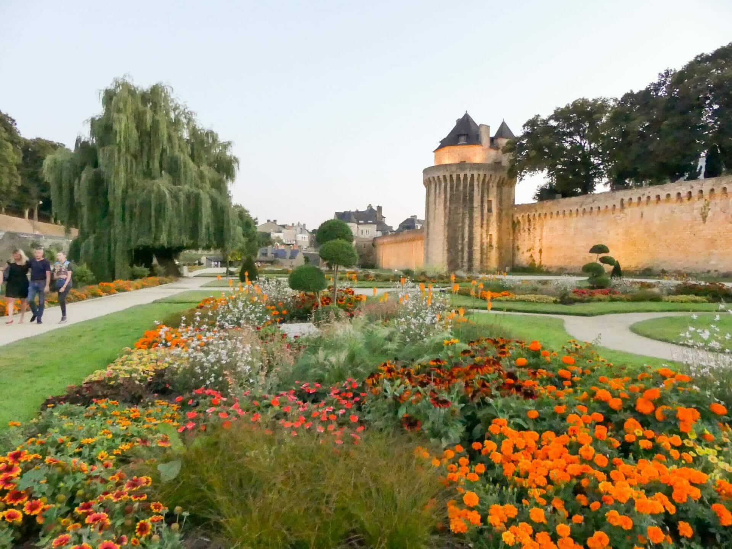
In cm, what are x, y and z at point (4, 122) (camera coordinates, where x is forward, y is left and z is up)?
(3656, 2763, 1157)

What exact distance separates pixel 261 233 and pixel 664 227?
58.3 m

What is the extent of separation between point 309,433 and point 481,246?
3025 centimetres

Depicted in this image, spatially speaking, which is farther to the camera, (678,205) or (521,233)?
(521,233)

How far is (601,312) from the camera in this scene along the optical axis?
36.6ft

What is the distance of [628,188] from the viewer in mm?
26953

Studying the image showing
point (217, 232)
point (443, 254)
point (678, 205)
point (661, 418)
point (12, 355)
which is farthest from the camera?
point (443, 254)

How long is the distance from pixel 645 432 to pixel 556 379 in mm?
1194

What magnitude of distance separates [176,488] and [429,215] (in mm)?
32409

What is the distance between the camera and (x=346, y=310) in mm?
8961

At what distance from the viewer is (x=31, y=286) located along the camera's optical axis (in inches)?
338

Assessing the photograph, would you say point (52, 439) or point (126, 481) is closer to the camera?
point (126, 481)

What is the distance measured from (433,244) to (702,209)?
15589mm

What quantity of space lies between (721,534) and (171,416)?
3338mm

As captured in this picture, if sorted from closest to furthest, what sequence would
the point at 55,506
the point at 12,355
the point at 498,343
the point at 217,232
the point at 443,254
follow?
1. the point at 55,506
2. the point at 498,343
3. the point at 12,355
4. the point at 217,232
5. the point at 443,254

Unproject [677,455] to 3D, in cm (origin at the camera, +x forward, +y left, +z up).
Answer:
(237, -154, -89)

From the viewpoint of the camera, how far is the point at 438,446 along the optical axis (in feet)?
9.44

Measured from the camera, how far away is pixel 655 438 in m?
2.58

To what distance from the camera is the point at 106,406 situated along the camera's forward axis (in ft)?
11.8

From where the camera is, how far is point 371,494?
7.40 ft

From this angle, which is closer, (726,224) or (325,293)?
(325,293)

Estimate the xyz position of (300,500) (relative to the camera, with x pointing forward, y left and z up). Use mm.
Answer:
(2168, 296, -1022)

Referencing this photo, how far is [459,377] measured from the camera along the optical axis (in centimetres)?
356
